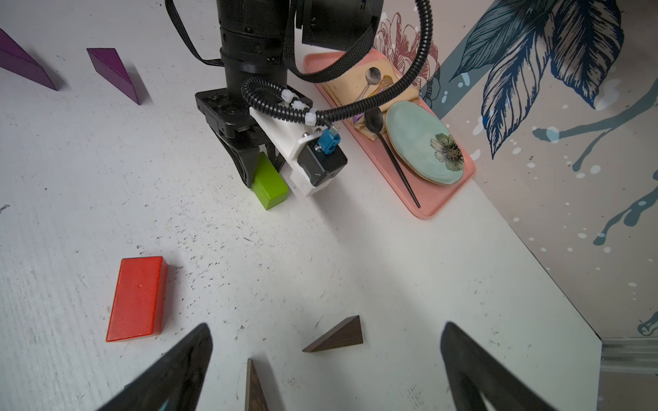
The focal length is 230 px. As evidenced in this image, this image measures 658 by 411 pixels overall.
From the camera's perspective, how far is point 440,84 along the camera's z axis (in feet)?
1.789

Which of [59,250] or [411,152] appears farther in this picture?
[411,152]

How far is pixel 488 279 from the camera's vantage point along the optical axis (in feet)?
1.339

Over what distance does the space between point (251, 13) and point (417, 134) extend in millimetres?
412

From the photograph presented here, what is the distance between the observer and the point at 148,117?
0.949ft

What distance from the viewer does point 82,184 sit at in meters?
0.232

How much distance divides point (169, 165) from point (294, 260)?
0.182m

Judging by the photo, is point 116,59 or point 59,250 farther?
point 116,59

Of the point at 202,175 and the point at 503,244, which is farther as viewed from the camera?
the point at 503,244

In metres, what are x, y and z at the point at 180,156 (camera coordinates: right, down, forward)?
(-0.181, -0.054, 0.284)

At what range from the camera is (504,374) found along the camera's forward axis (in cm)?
6.8

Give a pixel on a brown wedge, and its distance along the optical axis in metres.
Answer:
(337, 337), 0.238 metres

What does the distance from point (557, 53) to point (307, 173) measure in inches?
20.21

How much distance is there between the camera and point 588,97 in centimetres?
39.3

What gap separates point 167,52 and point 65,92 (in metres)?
0.137

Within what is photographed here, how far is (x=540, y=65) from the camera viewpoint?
42.1cm

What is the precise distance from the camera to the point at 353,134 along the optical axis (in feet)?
1.397

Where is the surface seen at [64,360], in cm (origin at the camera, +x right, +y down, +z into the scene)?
(-20.5, 11.5, 18.0)
